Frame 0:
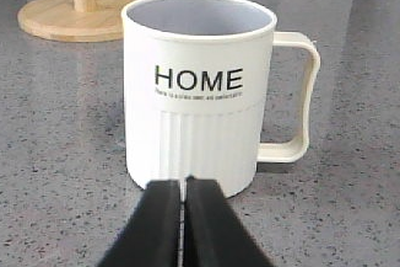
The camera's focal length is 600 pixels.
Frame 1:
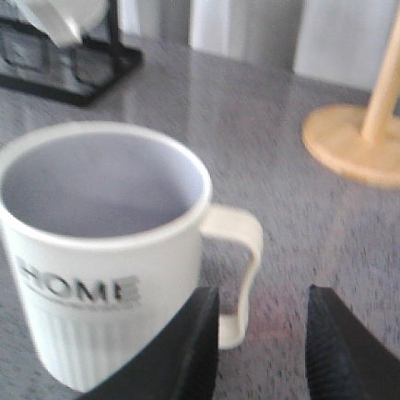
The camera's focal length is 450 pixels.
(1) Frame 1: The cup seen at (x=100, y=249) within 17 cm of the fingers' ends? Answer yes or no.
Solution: yes
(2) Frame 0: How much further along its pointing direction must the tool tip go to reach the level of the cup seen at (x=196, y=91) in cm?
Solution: 17.9 cm
